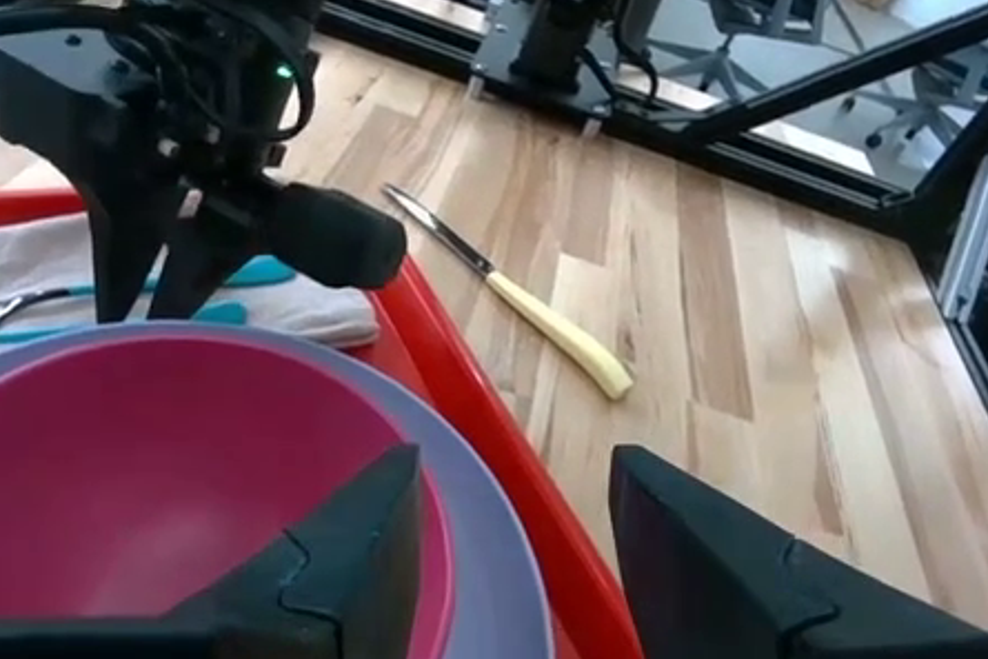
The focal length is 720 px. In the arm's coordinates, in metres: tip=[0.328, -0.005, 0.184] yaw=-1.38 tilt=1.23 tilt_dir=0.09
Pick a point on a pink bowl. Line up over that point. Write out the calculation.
Pink bowl: pixel (125, 507)
Where the gripper would land: below the picture
Offset right in the picture ≈ -0.090 m
Offset up in the picture ≈ 0.082 m
Picture right, in the arm's axes = (cos(yaw), sin(yaw)) = (cos(-1.38), sin(-1.38)) = (0.190, -0.982)
Picture up, in the arm's axes = (-sin(yaw), cos(yaw)) = (0.982, 0.190)
Move = offset right × picture right + offset up × picture up = -0.090 × (0.190, -0.982) + 0.082 × (0.982, 0.190) = (0.063, 0.104) m
Goal = tip + move = (0.328, -0.005) + (0.063, 0.104) = (0.391, 0.099) m
Distance to move = √(0.063² + 0.104²) = 0.122 m
Lined up already (within 0.02 m)? 0.122 ≥ 0.02, so no
